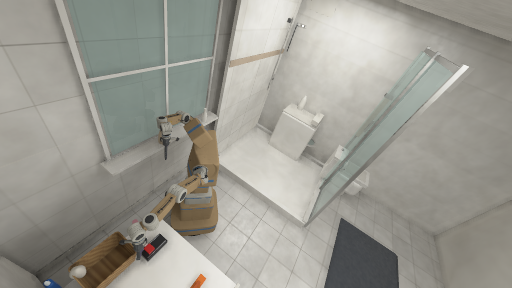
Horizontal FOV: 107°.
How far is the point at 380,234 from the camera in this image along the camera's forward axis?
291.6 centimetres

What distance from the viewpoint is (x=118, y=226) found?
2019 mm

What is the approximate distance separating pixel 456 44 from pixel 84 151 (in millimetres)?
3677

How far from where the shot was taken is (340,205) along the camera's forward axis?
122.57 inches

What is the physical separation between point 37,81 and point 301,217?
273.4cm

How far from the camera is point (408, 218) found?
3275 millimetres

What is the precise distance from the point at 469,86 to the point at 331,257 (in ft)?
8.470

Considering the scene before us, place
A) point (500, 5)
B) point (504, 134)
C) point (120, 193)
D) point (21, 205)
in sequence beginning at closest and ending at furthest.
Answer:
1. point (500, 5)
2. point (21, 205)
3. point (120, 193)
4. point (504, 134)

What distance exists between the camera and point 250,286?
196.4 centimetres

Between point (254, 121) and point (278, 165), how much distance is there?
99.0cm

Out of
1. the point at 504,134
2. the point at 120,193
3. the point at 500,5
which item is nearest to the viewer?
the point at 500,5

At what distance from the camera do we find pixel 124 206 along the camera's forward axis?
6.772 feet

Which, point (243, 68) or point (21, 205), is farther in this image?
point (243, 68)

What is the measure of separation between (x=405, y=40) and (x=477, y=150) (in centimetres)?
166.4

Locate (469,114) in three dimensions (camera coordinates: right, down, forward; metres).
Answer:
(2.565, -0.354, 2.295)

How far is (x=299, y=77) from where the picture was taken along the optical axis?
10.227ft

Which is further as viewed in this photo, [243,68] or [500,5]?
[243,68]

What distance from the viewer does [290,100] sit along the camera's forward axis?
11.094 ft

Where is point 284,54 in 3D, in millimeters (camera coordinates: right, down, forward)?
(458, -1439, 3071)

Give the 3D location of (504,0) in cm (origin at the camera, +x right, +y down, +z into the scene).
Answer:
(112.7, -65.1, 86.6)

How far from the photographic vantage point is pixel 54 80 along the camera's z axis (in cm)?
101.4

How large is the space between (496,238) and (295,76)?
10.982 ft
